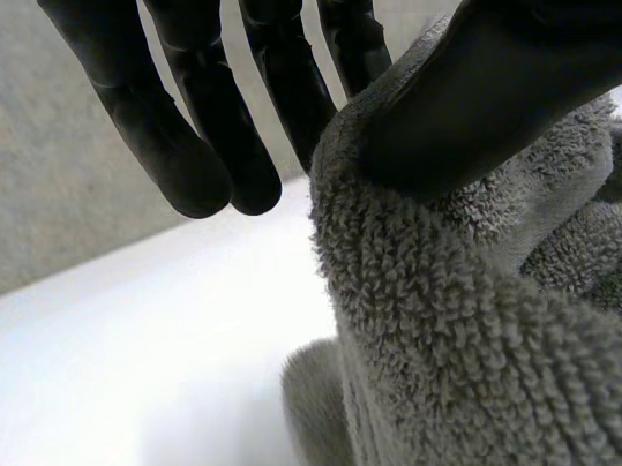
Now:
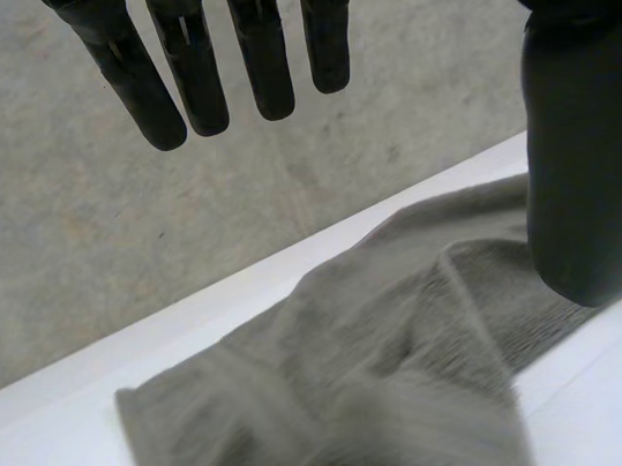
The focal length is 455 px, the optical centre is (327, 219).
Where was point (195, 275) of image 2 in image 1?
[125, 229]
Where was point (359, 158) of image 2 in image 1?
hidden
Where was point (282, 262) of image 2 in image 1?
[213, 224]
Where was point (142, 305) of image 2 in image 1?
[68, 256]
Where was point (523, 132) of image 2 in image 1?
hidden
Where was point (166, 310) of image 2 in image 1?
[92, 264]
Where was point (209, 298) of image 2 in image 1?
[134, 255]
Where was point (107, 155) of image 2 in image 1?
[31, 99]
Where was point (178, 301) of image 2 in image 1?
[106, 255]
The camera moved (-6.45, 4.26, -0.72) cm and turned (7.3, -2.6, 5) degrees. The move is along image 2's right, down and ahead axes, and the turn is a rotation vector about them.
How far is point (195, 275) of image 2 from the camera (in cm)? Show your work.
Same point in image 1: (125, 229)
Lens distortion: small
Corrected for the turn = (125, 229) rotated by (-7.3, 2.6, -5) degrees = (151, 303)
Shift in x = 151 - 195 = -44 px
Pixels from centre = 151 - 327 = -176 px
Depth = (focal length × move right - pixels from centre × move ahead) / shift = (455 × (-6.45) - (-176) × (-0.72)) / (-44) = (-2934.75 - 126.72) / (-44) = -3061.47 / (-44) = 69.6 cm
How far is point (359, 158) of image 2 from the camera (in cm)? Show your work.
Same point in image 1: hidden, so can't triangulate
Estimated depth ≈ 79.0 cm
